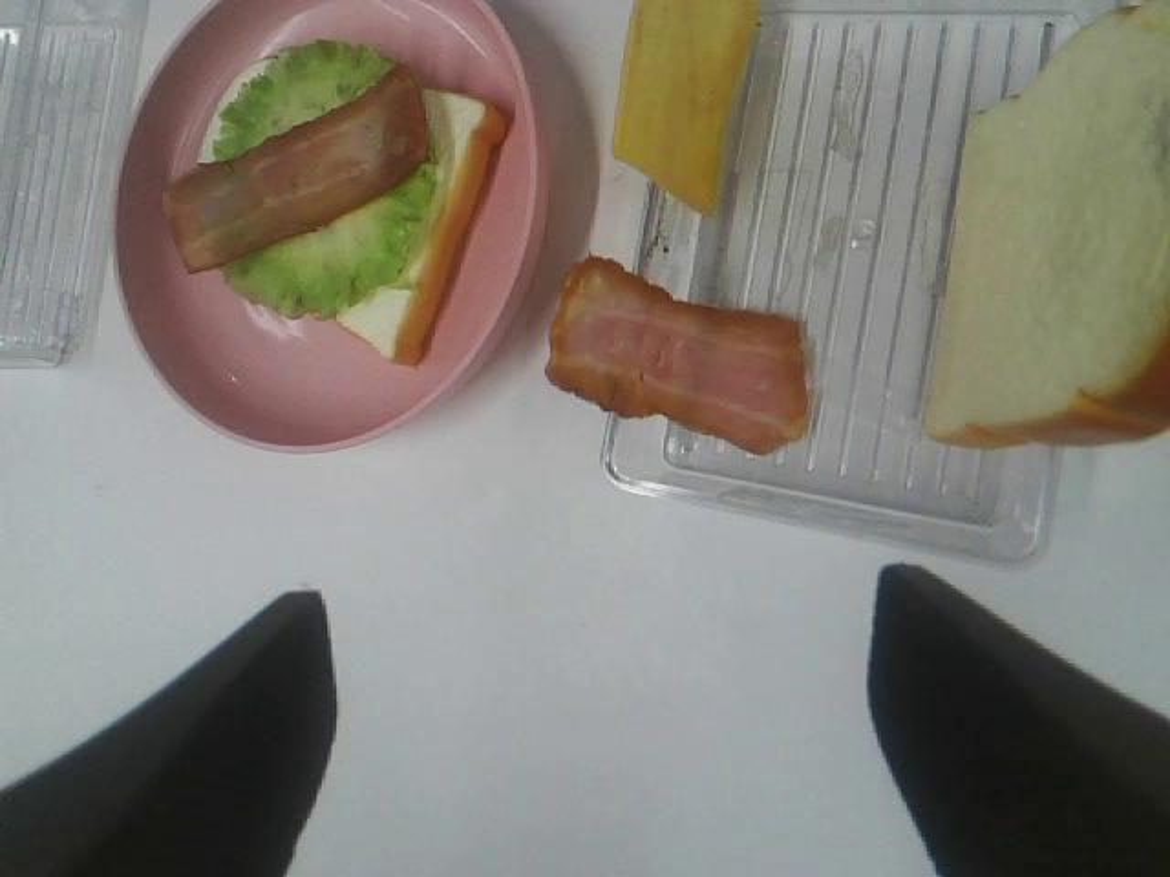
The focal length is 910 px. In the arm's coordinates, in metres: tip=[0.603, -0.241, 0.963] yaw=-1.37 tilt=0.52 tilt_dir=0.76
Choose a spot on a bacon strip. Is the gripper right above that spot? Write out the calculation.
Bacon strip: at (679, 357)
Where the gripper would land: (747, 534)
Error right in the image ≈ -0.019 m
Error up in the image ≈ 0.061 m
Image right, in the arm's axes = (cos(yaw), sin(yaw)) = (cos(-1.37), sin(-1.37)) = (0.199, -0.980)
Image up, in the arm's axes = (-sin(yaw), cos(yaw)) = (0.980, 0.199)
Move = error right × image right + error up × image up = -0.019 × (0.199, -0.980) + 0.061 × (0.980, 0.199) = (0.056, 0.031) m
Goal = tip + move = (0.603, -0.241) + (0.056, 0.031) = (0.659, -0.210) m
Distance to move = √(0.056² + 0.031²) = 0.064 m
Lined up (within 0.02 m)? 0.064 ≥ 0.02, so no
